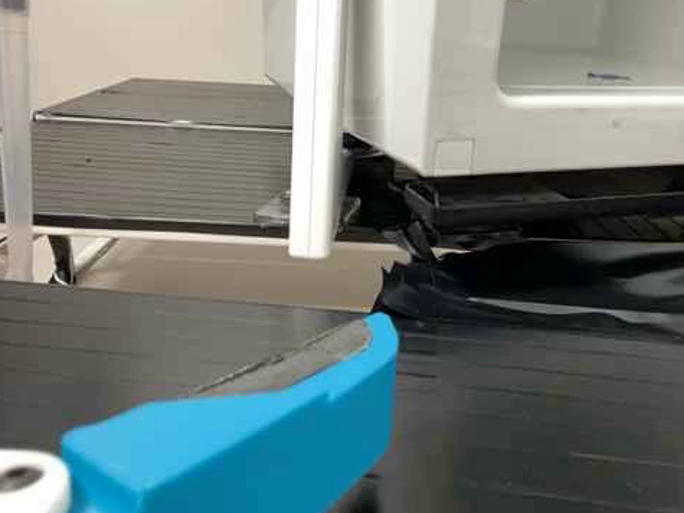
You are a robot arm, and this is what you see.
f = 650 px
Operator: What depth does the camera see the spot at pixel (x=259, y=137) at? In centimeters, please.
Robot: about 55.4 cm
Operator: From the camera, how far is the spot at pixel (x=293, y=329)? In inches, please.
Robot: about 9.8 in
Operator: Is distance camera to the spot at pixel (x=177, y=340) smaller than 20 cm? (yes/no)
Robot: no
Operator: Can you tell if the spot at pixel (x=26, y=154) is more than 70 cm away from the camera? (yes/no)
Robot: no
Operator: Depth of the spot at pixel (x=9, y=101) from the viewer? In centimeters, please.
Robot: about 30.2 cm
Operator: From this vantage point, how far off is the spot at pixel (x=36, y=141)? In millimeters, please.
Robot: about 515 mm
